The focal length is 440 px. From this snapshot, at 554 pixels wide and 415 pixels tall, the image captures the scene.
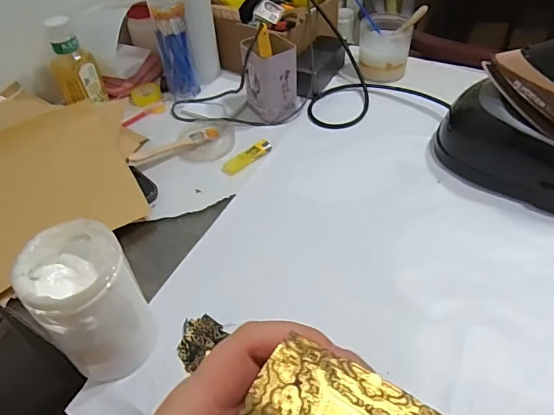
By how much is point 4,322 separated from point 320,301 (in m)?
0.68

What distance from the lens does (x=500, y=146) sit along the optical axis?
557mm

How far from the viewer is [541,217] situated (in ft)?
1.73

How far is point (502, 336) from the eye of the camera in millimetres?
437

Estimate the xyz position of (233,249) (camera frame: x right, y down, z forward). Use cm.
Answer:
(-5.1, 4.7, 52.3)

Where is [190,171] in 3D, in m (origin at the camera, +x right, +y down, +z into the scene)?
(-0.123, -0.052, 0.617)

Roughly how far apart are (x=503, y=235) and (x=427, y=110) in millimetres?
237

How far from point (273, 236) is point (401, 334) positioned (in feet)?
0.56

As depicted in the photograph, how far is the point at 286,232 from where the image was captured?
0.54 meters

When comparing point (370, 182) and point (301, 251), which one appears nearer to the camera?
point (301, 251)

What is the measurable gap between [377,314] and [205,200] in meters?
0.25

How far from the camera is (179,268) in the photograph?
51.1 centimetres

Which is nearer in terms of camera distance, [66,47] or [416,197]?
[416,197]

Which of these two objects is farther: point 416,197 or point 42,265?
point 416,197

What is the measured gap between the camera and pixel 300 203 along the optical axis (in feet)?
1.84

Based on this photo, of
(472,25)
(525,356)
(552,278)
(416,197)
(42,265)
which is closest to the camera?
(42,265)

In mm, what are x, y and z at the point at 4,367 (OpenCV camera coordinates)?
(-522, 304, 859)

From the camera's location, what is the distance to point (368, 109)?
0.68 m

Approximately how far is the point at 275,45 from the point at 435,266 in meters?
0.39

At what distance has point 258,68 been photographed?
2.056 feet

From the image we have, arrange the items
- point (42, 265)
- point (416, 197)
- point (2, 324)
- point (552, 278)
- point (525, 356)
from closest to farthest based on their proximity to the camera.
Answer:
point (42, 265)
point (525, 356)
point (552, 278)
point (416, 197)
point (2, 324)

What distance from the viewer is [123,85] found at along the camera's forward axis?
72.7cm

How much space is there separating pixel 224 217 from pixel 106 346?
217 millimetres
